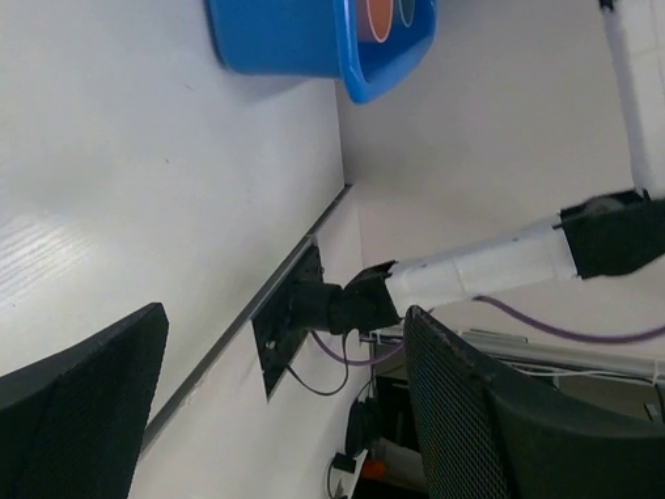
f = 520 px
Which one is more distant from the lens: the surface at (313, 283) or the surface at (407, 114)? the surface at (407, 114)
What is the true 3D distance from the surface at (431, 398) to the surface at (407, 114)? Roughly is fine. 29 inches
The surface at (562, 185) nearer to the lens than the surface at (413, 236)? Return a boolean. true
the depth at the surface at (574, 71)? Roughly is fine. 27 inches
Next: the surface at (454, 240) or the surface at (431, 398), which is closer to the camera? the surface at (431, 398)
